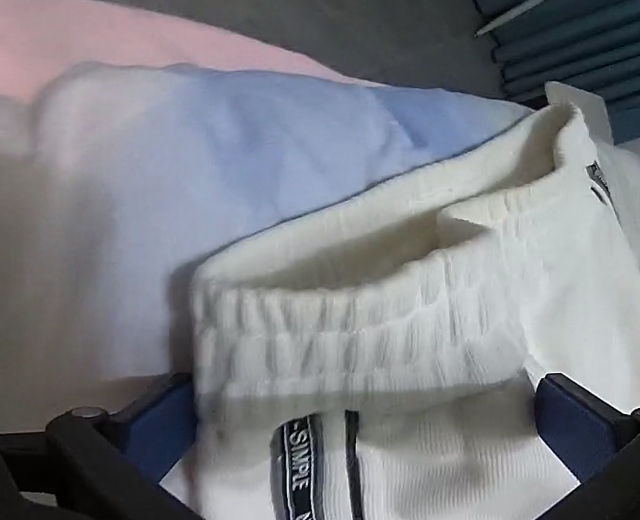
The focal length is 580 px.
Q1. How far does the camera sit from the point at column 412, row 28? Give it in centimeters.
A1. roughly 159.1 centimeters

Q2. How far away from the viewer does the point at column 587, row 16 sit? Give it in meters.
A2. roughly 1.653 meters

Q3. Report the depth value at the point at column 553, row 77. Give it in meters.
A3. roughly 1.779 meters

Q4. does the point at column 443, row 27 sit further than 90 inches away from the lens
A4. no

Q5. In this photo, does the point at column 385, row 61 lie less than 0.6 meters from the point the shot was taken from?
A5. no

